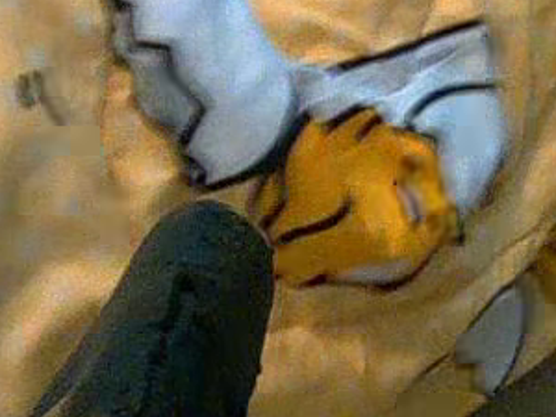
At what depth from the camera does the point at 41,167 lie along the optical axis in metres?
0.34

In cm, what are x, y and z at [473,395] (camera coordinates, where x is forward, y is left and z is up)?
(65.5, -17.2, -16.6)

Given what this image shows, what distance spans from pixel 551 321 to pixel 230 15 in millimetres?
454

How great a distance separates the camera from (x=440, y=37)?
450 millimetres

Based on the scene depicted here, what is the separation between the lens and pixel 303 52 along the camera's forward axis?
41.9 centimetres

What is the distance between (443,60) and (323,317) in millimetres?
172

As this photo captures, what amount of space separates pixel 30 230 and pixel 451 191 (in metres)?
0.23

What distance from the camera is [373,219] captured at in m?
0.40

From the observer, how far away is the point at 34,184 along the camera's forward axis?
34.1 centimetres

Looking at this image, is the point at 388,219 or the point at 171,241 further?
the point at 388,219

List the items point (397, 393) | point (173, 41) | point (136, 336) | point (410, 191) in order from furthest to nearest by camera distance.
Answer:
point (397, 393), point (410, 191), point (173, 41), point (136, 336)

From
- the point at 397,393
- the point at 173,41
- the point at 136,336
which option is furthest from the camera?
the point at 397,393

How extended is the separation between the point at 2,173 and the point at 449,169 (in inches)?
9.28

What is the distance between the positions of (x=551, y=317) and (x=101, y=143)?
46.5cm

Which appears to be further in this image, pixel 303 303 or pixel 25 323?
pixel 303 303

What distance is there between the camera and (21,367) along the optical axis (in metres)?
0.36

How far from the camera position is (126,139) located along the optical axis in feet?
1.18

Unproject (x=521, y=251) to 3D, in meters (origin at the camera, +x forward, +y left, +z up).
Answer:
(0.531, -0.176, -0.032)

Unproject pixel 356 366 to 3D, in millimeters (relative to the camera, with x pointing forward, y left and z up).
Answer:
(466, -49, -97)

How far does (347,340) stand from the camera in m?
0.46

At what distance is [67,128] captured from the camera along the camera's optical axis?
345 millimetres

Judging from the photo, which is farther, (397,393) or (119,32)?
(397,393)

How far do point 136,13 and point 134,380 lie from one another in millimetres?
300
